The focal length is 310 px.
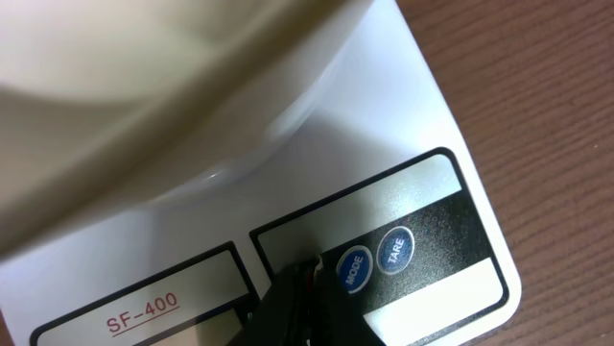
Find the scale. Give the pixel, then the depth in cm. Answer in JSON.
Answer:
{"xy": [403, 125], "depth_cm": 9.7}

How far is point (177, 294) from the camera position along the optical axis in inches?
3.77

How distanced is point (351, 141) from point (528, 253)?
0.08 m

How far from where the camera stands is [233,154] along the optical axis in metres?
0.10

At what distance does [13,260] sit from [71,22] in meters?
0.08

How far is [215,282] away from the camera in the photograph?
0.10m

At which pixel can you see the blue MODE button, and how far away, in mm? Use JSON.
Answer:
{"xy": [354, 267], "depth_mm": 98}

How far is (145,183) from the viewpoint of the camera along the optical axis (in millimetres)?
95

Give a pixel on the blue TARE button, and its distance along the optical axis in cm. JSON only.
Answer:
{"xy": [397, 251], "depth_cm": 9.8}

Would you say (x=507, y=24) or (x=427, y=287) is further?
(x=507, y=24)

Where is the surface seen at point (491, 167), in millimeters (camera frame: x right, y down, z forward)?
(68, -2, 116)

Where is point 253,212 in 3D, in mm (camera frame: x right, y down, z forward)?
(-18, 12, 97)

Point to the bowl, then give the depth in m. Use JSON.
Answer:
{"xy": [144, 86], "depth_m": 0.099}

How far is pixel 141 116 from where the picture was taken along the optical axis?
9.7 centimetres

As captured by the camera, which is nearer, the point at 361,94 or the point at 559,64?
the point at 361,94

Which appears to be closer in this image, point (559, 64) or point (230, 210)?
point (230, 210)

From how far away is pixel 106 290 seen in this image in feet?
0.31

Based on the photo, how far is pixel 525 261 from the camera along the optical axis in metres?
0.11

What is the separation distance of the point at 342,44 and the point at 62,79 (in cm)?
9.1

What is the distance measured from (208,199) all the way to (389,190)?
5.6 cm

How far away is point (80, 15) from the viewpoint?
0.335ft
